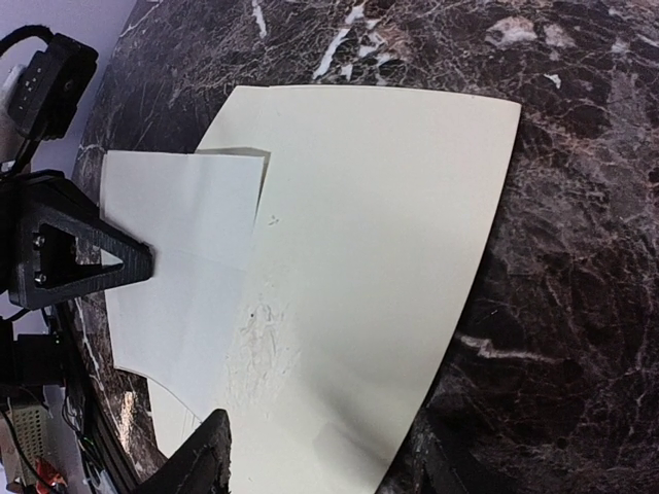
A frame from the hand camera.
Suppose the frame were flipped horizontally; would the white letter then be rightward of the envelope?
yes
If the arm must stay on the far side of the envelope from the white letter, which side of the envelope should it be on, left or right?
right
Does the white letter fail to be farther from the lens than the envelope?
no
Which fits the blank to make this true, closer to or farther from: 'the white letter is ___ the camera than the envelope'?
farther from
